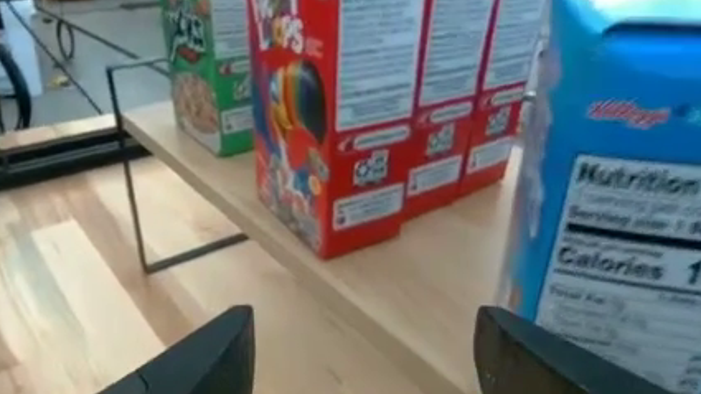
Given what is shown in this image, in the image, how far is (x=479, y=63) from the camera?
25.8 cm

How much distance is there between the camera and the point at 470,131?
27.8 cm

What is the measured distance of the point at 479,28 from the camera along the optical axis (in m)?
0.25

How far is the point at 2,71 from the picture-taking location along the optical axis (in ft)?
4.52

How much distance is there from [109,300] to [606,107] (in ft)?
1.39

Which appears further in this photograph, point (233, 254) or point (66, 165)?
point (66, 165)

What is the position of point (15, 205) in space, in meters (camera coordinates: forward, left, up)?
(0.556, 0.363, -0.008)

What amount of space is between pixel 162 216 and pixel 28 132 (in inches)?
12.29

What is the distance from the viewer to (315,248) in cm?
24.4

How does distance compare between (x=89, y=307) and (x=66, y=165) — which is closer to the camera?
(x=89, y=307)

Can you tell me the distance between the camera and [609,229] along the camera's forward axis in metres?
0.11

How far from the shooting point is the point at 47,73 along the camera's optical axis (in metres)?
3.29

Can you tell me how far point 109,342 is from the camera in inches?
15.19

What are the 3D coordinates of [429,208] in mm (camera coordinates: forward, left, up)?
(283, -41, -6)

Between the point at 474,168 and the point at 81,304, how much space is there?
33.1cm

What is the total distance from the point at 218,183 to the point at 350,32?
14.0cm

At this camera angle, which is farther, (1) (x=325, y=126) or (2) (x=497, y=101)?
(2) (x=497, y=101)

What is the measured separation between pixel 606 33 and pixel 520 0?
0.574ft

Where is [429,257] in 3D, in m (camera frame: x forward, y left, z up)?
(0.246, -0.036, -0.028)

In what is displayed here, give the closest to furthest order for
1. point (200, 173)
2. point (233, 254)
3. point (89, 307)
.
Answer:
point (200, 173) → point (89, 307) → point (233, 254)

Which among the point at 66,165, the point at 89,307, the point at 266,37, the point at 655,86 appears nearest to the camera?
the point at 655,86

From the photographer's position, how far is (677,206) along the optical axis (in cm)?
10.5

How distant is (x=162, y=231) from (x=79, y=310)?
0.427ft
